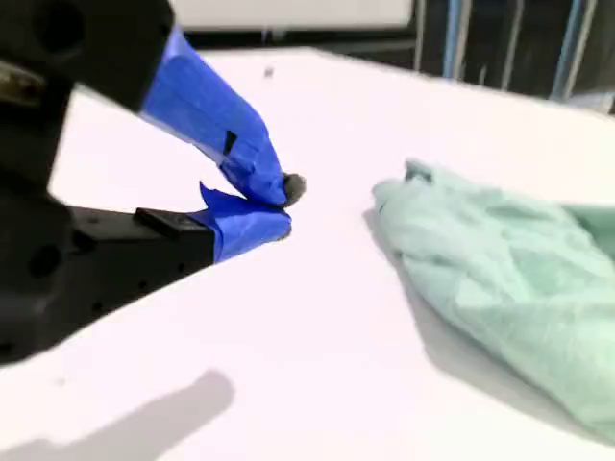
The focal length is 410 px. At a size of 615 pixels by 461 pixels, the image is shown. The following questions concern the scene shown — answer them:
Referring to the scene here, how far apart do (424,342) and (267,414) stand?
0.07m

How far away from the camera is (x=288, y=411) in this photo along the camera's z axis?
0.13 m

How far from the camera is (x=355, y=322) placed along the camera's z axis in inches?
6.79

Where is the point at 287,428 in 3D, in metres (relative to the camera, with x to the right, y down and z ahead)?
(-0.013, 0.070, 0.129)

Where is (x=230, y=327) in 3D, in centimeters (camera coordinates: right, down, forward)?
(-4.0, 4.7, 16.9)

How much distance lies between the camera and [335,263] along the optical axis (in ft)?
0.70

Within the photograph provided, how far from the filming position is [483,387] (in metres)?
0.14

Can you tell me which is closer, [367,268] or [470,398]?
[470,398]

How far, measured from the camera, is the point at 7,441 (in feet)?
0.41

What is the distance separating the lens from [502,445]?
0.12 meters

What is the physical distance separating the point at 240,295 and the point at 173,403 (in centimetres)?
6.0

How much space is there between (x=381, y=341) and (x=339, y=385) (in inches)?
1.10

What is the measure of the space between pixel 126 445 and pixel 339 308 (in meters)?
0.09

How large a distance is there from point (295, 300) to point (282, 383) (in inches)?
1.86

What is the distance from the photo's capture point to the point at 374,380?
144mm

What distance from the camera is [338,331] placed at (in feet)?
0.55

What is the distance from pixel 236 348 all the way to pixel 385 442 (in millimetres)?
65

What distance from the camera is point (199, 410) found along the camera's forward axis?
5.30 inches

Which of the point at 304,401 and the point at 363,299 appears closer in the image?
the point at 304,401

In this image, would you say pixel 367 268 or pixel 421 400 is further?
pixel 367 268

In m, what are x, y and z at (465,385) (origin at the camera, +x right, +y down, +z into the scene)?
(0.047, 0.062, 0.144)
